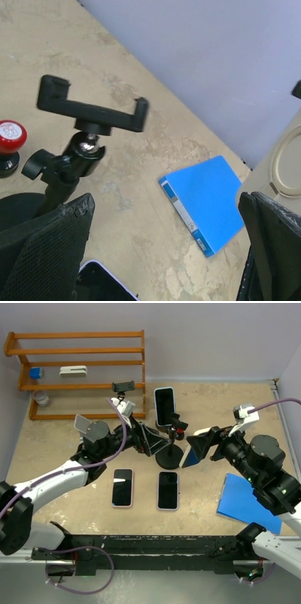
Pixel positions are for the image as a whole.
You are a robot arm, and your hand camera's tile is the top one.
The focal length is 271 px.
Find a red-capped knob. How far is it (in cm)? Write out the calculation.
Location: (6, 145)
Endpoints: (8, 120), (8, 154)
Apparent size = 154 − 120 = 34 px
Actual size ≈ 3.8 cm
Depth = focal length × actual size / apparent size = 271 × 3.8 / 34 = 30.3 cm
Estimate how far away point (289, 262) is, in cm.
10.0
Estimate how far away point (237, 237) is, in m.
0.54
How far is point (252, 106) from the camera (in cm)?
69.4
